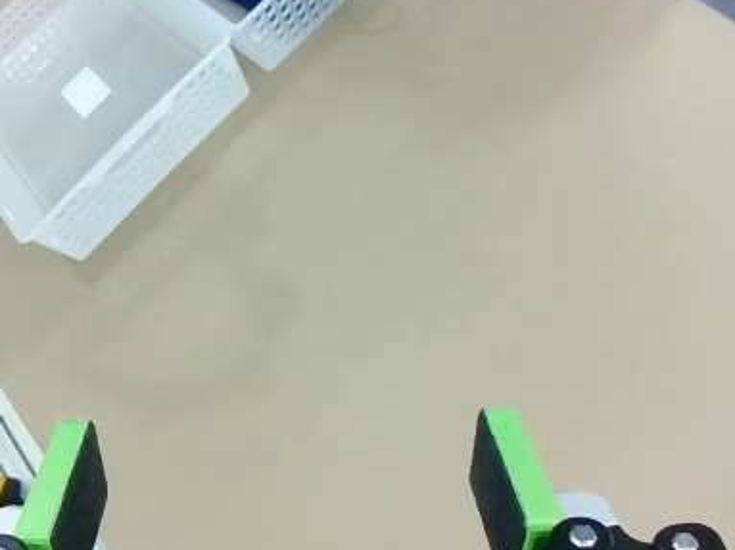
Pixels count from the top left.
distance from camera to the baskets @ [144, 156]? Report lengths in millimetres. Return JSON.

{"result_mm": 485}

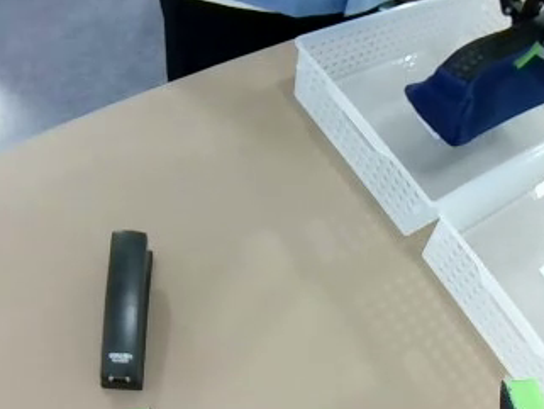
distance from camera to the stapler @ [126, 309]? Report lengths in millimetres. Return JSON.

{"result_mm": 437}

